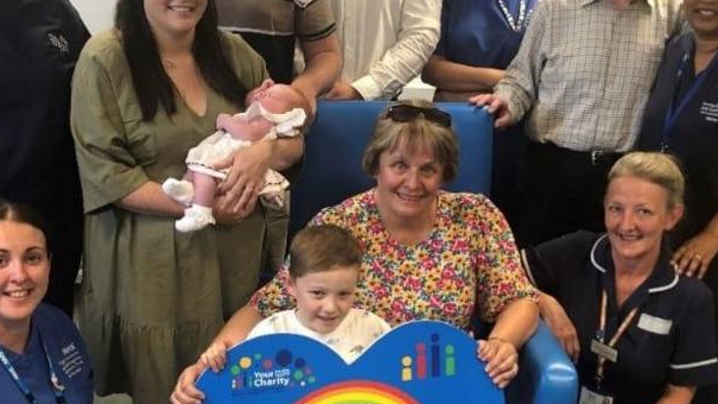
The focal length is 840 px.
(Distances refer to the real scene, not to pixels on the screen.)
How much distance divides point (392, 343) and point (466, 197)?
46cm

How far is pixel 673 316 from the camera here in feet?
6.11

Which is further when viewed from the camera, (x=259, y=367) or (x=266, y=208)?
(x=266, y=208)

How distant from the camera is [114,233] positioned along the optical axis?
173 cm

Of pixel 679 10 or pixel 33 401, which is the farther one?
pixel 679 10

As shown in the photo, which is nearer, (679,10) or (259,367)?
(259,367)

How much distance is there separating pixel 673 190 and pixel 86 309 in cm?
129

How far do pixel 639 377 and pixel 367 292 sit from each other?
0.66 meters

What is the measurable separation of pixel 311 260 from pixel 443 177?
0.35m

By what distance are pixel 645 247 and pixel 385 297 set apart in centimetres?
58

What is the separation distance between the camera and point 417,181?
1714 millimetres

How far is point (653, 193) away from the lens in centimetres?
180

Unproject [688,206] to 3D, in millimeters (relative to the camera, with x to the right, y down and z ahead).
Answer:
(823, 10, 2094)

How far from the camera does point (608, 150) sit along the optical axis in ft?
7.30

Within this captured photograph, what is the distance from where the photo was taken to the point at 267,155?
1715 millimetres

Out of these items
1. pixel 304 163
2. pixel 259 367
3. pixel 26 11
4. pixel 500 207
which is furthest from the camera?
pixel 500 207

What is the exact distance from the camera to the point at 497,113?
224 centimetres

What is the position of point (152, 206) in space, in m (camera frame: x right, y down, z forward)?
(-0.40, 0.01, 1.65)

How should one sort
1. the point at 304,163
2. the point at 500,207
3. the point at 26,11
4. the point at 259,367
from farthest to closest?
the point at 500,207
the point at 304,163
the point at 26,11
the point at 259,367

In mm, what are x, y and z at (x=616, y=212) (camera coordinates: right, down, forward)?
(562, 21, 1836)

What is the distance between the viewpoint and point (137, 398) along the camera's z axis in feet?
5.95

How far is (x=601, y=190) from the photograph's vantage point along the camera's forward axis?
7.44 ft

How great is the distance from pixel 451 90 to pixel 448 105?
34 cm
